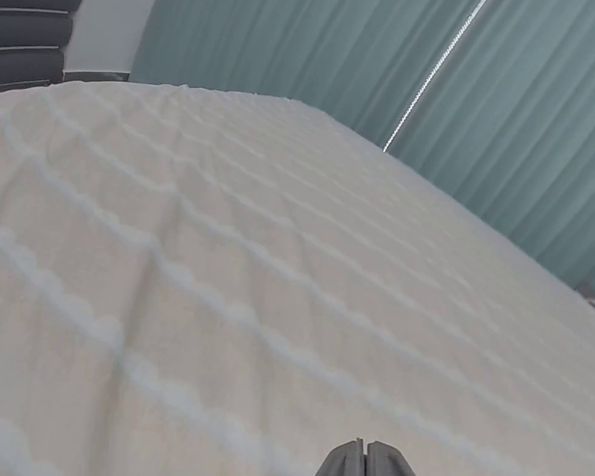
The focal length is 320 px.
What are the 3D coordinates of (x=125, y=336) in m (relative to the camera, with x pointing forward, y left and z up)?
(0.169, 0.100, -0.053)

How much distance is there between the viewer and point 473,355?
0.979 feet

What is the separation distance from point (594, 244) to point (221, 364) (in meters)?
1.905

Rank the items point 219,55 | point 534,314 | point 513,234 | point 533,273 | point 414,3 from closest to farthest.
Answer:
point 534,314 → point 533,273 → point 414,3 → point 513,234 → point 219,55

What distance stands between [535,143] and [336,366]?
1554 millimetres

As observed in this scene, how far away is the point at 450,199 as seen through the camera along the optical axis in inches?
42.68

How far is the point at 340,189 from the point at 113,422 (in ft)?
1.580

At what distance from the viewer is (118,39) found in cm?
166.0

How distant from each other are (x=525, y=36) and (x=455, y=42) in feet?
1.053

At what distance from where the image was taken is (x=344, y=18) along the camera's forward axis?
137.4cm

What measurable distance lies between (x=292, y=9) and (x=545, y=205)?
1590mm

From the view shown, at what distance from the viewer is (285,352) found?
210mm

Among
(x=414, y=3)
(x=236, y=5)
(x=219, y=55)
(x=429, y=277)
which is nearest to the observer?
(x=429, y=277)

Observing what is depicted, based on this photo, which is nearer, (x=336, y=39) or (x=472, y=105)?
(x=472, y=105)

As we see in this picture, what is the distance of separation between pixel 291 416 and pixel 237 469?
0.152 feet

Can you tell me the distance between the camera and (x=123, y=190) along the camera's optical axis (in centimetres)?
28.6

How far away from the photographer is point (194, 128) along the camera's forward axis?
0.491 meters

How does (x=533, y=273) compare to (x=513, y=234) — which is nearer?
(x=533, y=273)

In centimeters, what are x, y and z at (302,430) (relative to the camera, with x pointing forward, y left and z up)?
(16.4, 0.1, -11.1)

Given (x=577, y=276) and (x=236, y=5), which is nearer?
(x=577, y=276)

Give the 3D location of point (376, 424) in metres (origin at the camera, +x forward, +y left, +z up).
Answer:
(0.184, -0.050, -0.125)

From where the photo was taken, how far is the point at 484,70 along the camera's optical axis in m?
1.201

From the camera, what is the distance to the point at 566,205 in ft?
4.027
